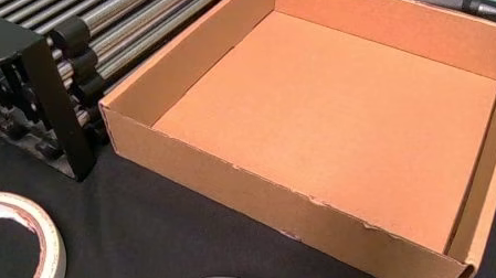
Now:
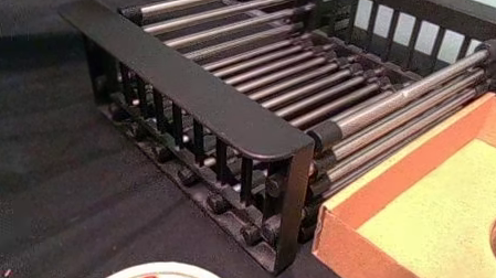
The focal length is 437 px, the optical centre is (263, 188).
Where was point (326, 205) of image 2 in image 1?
[102, 102]
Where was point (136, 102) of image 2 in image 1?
out of view
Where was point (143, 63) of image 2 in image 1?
out of view
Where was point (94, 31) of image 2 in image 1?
out of view
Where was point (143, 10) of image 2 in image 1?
out of view
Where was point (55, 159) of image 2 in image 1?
out of view
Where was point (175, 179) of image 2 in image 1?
out of view
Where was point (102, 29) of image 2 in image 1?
out of view
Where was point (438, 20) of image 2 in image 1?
out of view
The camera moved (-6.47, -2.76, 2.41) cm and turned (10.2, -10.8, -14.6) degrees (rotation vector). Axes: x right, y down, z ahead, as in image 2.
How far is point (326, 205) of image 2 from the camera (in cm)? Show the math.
In image 1: (102, 102)
Lens distortion: small
With the camera's turn undone = (102, 102) rotated by (-10.2, 10.8, 14.6) degrees = (208, 157)
Parallax in x = 208 - 326 = -118 px
Pixels from centre = 208 - 263 = -55 px
Depth = (focal length * move right - pixels from centre * move ahead) / parallax = (437 * (-6.47) - (-55) * 2.41) / (-118) = (-2827.39 - (-132.55)) / (-118) = -2694.84 / (-118) = 22.8 cm
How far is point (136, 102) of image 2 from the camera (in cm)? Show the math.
In image 1: out of view, so can't triangulate
Depth ~ 33.3 cm
